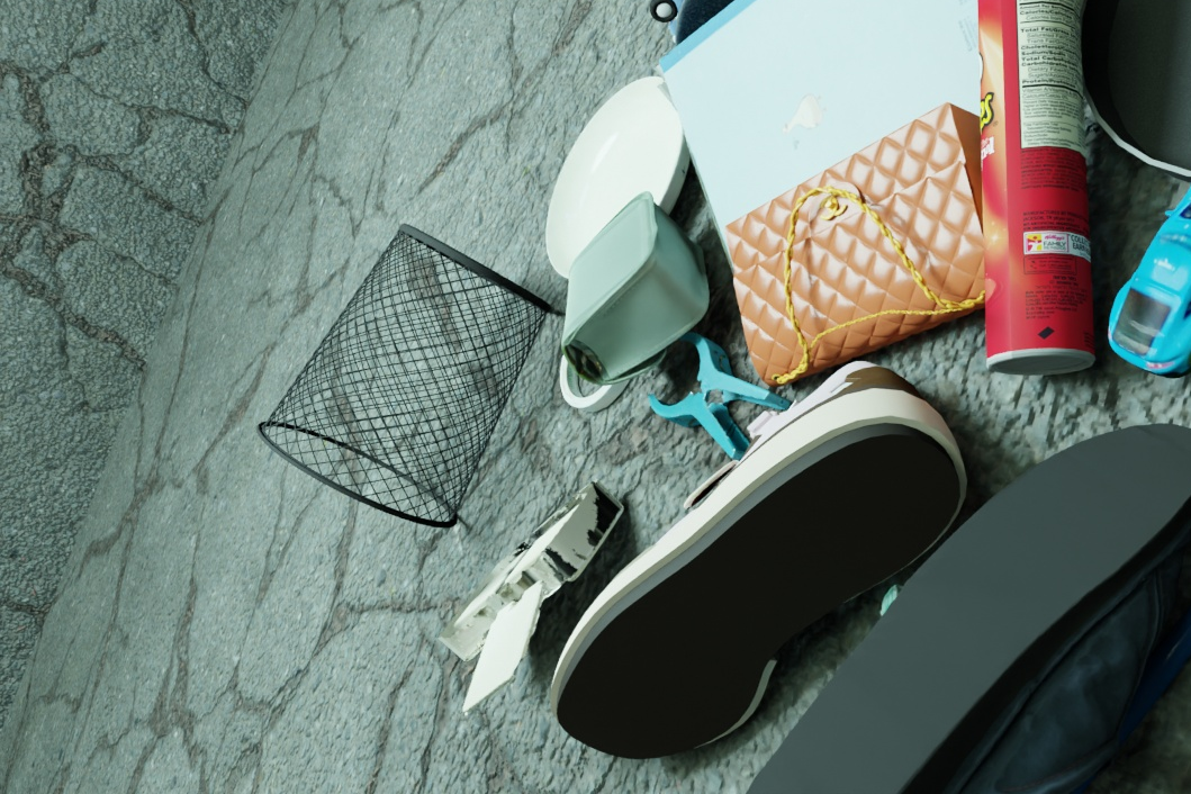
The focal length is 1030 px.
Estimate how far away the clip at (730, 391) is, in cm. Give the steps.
Edges: (680, 339), (791, 403)
Real size ≈ 8.6 cm
Apparent size = √((791 - 680)² + (403 - 339)²) = 128 px
Distance = focal length · real size / apparent size = 1030 · 8.6 / 128 = 69.2 cm
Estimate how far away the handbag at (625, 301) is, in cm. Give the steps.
Edges: (566, 357), (688, 238)
Real size ≈ 12.4 cm
Apparent size = √((688 - 566)² + (357 - 238)²) = 170 px
Distance = focal length · real size / apparent size = 1030 · 12.4 / 170 = 75.1 cm
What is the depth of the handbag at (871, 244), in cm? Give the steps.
Edges: (734, 291), (980, 192)
Real size ≈ 15.4 cm
Apparent size = √((980 - 734)² + (291 - 192)²) = 265 px
Distance = focal length · real size / apparent size = 1030 · 15.4 / 265 = 59.9 cm
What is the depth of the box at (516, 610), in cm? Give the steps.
Edges: (624, 509), (465, 695)
Real size ≈ 16.7 cm
Apparent size = √((624 - 465)² + (695 - 509)²) = 245 px
Distance = focal length · real size / apparent size = 1030 · 16.7 / 245 = 70.2 cm
